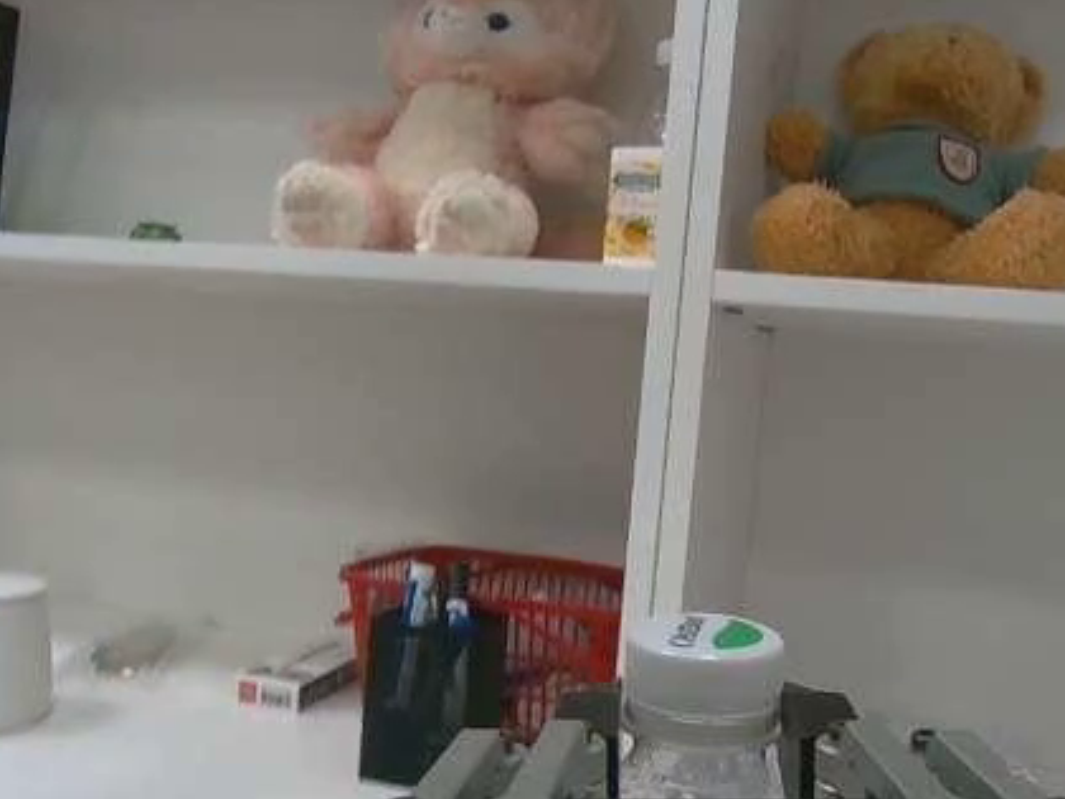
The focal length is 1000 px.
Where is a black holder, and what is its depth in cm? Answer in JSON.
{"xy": [414, 693], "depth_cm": 63.4}
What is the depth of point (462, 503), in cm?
90.7
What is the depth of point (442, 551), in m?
0.885
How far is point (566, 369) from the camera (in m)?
0.873
